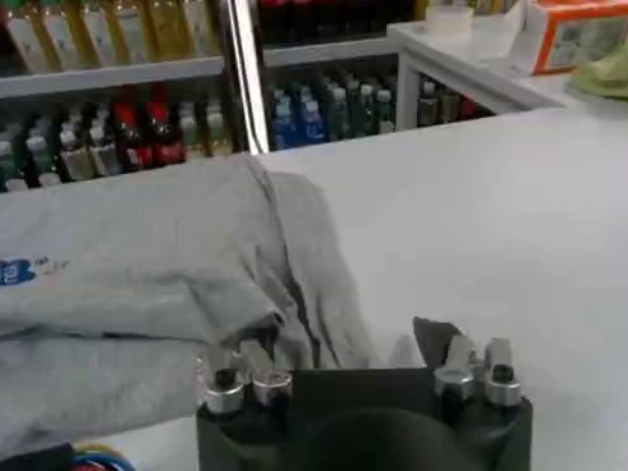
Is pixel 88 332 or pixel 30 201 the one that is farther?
pixel 30 201

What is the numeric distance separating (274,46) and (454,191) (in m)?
0.86

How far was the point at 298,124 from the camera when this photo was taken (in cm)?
118.5

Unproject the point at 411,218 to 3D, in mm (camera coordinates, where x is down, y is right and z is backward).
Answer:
(-13, 74, -320)

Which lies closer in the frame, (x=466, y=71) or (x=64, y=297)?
(x=64, y=297)

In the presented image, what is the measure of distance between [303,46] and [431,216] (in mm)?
869

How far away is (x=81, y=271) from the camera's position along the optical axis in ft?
0.93

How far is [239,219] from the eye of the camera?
0.33 metres

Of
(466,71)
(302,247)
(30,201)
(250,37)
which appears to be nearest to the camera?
(302,247)

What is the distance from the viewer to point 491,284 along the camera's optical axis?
25.7 cm

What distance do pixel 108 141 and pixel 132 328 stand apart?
100.0 centimetres

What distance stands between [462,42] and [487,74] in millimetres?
195

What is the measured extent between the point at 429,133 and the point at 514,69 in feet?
1.01

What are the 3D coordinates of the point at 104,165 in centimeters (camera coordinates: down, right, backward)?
(-17.6, -53.0, -110.7)

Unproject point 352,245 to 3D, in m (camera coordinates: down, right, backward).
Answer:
(0.007, 0.027, -0.296)

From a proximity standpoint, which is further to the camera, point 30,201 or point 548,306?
point 30,201

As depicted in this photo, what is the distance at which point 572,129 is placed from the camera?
43.9cm

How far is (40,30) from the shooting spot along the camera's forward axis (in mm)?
951

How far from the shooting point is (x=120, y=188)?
0.38 metres

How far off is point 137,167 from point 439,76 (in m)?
0.78

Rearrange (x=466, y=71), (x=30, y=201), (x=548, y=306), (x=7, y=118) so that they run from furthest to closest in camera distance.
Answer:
1. (x=7, y=118)
2. (x=466, y=71)
3. (x=30, y=201)
4. (x=548, y=306)

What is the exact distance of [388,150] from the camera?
41.7 centimetres

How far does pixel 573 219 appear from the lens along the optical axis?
0.31 metres
